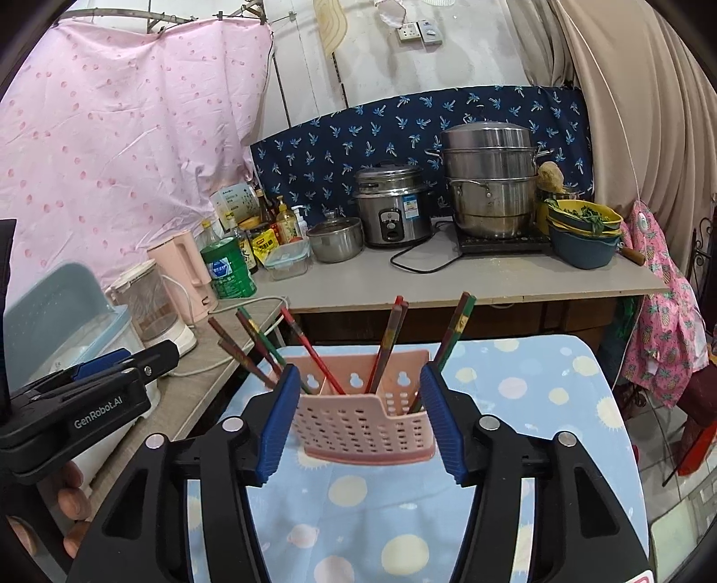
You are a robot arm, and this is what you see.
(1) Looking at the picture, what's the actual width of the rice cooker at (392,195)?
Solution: The rice cooker at (392,195) has a width of 22.4 cm.
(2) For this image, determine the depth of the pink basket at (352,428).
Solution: Seen from the camera, the pink basket at (352,428) lies at a depth of 28.8 cm.
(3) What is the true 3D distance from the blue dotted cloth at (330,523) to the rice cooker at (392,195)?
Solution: The blue dotted cloth at (330,523) and the rice cooker at (392,195) sit about 80.3 cm from each other.
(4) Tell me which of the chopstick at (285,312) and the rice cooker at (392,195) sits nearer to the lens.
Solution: For the chopstick at (285,312) versus the rice cooker at (392,195), closer to the camera is the chopstick.
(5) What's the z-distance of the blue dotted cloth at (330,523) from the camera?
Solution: Relative to the camera, the blue dotted cloth at (330,523) sits at a depth of 25.7 cm.
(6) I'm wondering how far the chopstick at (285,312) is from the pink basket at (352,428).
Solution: distance from the pink basket at (352,428) to the chopstick at (285,312) is roughly 15.3 cm
